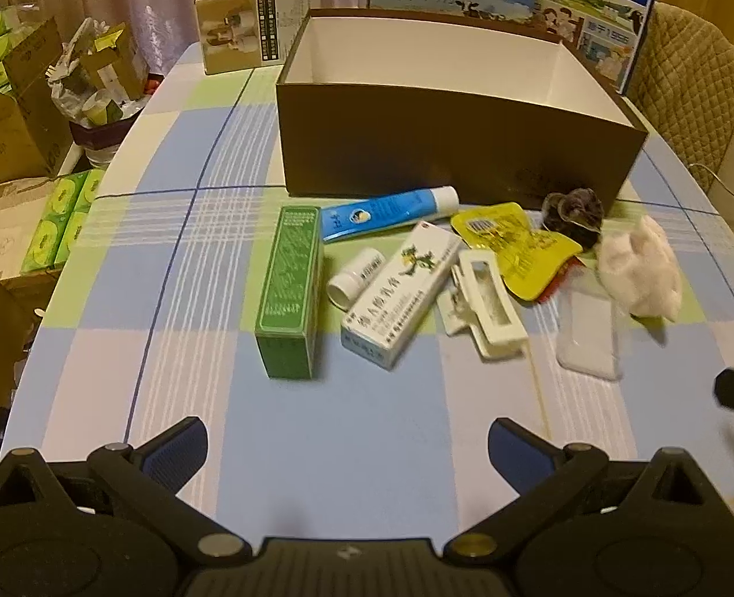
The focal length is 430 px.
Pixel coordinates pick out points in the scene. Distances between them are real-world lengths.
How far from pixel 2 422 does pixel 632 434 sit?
756mm

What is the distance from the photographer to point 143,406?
27.2 centimetres

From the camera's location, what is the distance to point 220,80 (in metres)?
0.567

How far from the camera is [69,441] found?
9.78 inches

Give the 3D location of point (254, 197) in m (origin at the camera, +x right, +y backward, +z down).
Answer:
(-0.111, -0.411, -0.101)

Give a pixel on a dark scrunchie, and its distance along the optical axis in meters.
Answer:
[574, 213], 0.364 meters

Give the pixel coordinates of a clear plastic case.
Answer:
(588, 331)

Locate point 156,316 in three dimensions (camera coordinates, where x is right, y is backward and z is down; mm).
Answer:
(-170, -320, 13)

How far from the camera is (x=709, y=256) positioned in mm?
400

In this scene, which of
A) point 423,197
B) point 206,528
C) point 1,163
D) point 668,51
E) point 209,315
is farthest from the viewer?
point 1,163

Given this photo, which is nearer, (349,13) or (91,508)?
(91,508)

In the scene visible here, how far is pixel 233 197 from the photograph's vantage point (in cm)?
41.1

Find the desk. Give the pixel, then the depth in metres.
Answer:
[395, 441], 0.270 metres

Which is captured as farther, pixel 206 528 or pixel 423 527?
pixel 423 527

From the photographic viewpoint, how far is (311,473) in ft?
0.835

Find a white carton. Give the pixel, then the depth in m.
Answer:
(256,27), 0.536 m

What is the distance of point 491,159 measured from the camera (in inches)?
14.58

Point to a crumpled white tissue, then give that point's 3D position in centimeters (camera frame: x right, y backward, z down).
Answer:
[643,270], at (23.2, -30.9, -2.5)

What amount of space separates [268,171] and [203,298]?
0.563 ft

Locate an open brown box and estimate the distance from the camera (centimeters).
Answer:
[452,146], 36.2 centimeters

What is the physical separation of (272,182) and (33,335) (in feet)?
1.711

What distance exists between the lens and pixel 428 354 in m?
0.311

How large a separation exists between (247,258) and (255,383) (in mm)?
120
